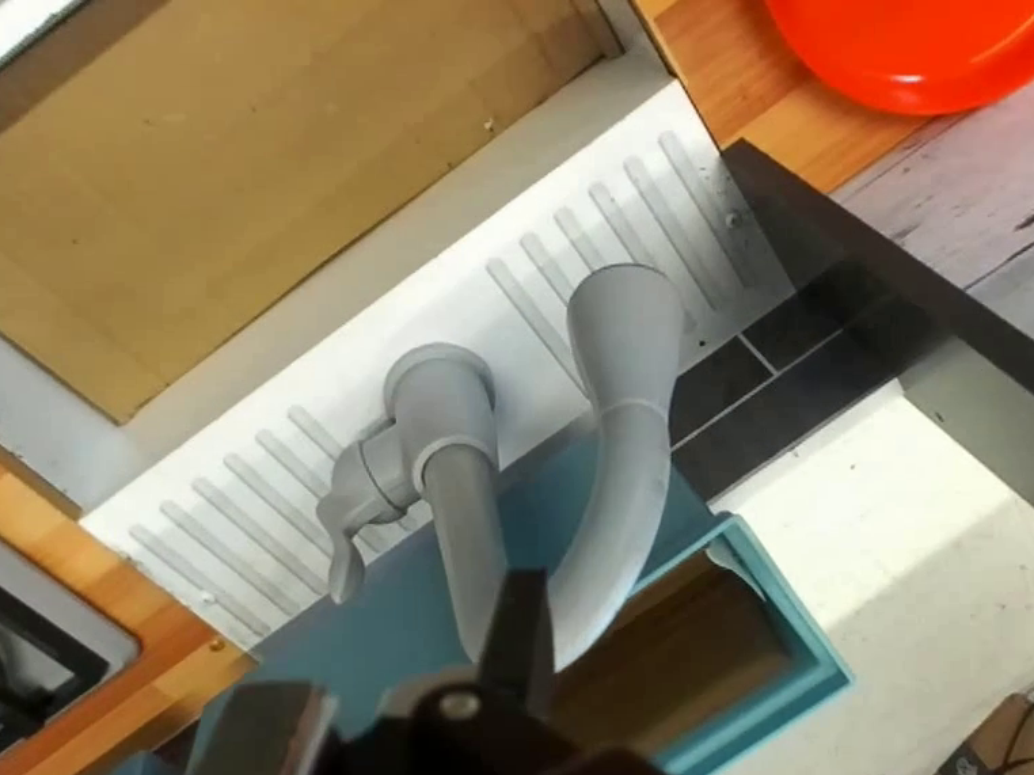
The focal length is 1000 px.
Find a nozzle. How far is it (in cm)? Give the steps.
Pixel: (633, 454)
Edge pixels: (601, 633), (630, 267)
Apparent span = sqrt((630 - 601)**2 + (633 - 267)**2) = 367 px
Real span ~ 10.7 cm
Depth = focal length * real span / apparent span = 1000 * 10.7 / 367 = 29.2 cm
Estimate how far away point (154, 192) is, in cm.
46.5
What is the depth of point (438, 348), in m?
0.435
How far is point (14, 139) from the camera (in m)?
0.437
